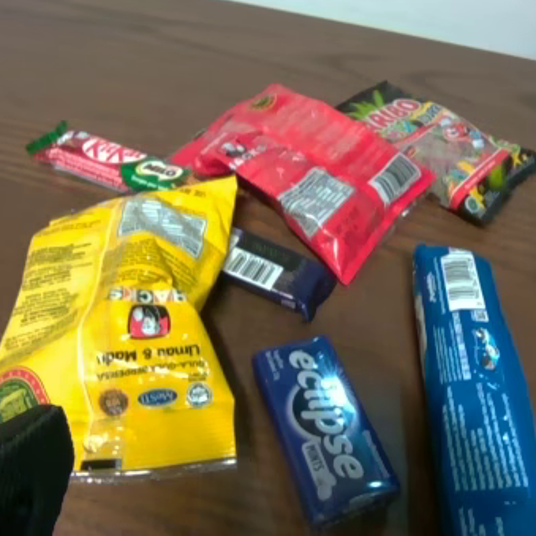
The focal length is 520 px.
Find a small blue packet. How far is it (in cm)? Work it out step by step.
Location: (342, 473)
Endpoints: (281, 443), (364, 412)
Size in the image = √((364 − 281)² + (443 − 412)²) = 89 px
Actual size ≈ 3.8 cm
Distance = focal length × actual size / size in the image = 520 × 3.8 / 89 = 22.2 cm
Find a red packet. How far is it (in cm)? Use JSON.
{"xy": [339, 181], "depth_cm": 31.2}
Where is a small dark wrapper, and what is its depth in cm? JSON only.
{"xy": [264, 268], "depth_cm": 28.0}
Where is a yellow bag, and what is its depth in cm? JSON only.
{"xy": [103, 353], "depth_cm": 20.3}
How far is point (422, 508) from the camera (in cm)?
22.0
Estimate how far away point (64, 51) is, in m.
0.444
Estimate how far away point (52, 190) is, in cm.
32.3
